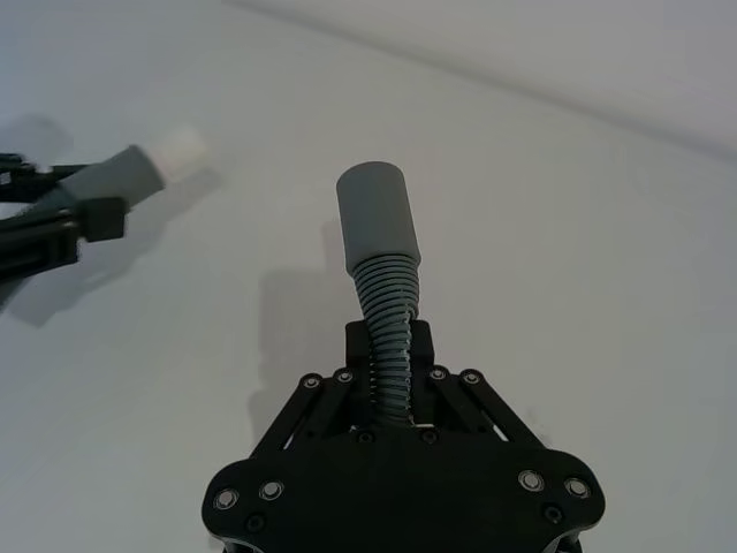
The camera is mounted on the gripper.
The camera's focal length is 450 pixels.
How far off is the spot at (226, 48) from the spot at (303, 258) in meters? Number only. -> 0.198
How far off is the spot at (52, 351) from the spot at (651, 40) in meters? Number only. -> 0.448
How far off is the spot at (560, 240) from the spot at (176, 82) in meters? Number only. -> 0.286
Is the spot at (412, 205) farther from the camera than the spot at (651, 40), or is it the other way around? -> spot at (651, 40)
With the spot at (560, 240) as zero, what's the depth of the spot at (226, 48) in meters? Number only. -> 0.070
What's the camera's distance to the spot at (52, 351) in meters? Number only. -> 0.235
